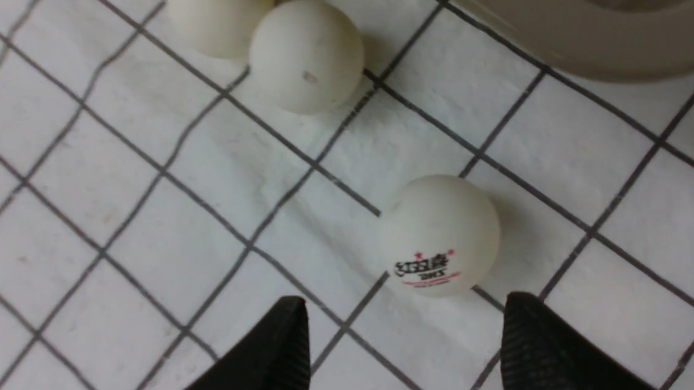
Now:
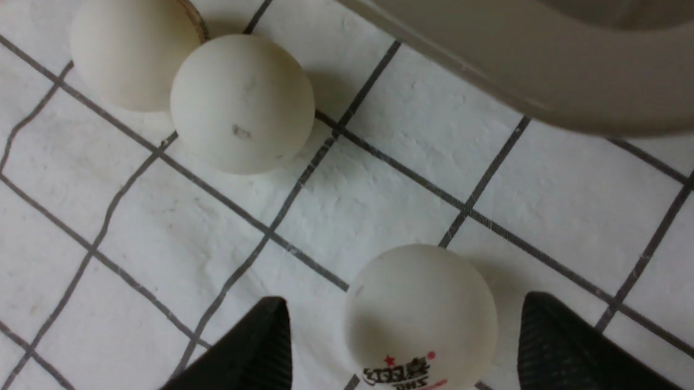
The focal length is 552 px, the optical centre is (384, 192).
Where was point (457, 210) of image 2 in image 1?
[472, 154]
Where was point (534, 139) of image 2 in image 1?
[539, 99]
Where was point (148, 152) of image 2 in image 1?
[216, 92]
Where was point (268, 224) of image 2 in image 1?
[314, 157]
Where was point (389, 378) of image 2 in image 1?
[416, 268]
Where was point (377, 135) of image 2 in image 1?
[410, 90]
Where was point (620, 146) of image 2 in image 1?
[607, 108]
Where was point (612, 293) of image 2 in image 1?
[590, 224]
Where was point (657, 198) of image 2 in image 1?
[632, 152]
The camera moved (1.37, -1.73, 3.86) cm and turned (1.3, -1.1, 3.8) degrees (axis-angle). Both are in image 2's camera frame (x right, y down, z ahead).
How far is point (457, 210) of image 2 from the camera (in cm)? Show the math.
Match in image 1: (472, 154)
Lens distortion: small
Corrected for the turn = (472, 154) rotated by (-1.3, 1.1, -3.8) degrees = (480, 160)
Parallax in y = 160 - 210 = -50 px
Pixels from centre = 160 - 192 = -32 px
Depth = (focal length * move down - pixels from centre * move ahead) / parallax = (552 * (-1.73) - (-32) * 3.86) / (-50) = (-954.96 - (-123.52)) / (-50) = -831.44 / (-50) = 16.6 cm
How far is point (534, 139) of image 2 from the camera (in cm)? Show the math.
Match in image 1: (539, 99)
Lens distortion: small
Corrected for the turn = (539, 99) rotated by (-1.3, 1.1, -3.8) degrees = (544, 101)
Parallax in y = 101 - 139 = -38 px
Pixels from centre = 101 - 192 = -91 px
Depth = (focal length * move down - pixels from centre * move ahead) / parallax = (552 * (-1.73) - (-91) * 3.86) / (-38) = (-954.96 - (-351.26)) / (-38) = -603.7 / (-38) = 15.9 cm
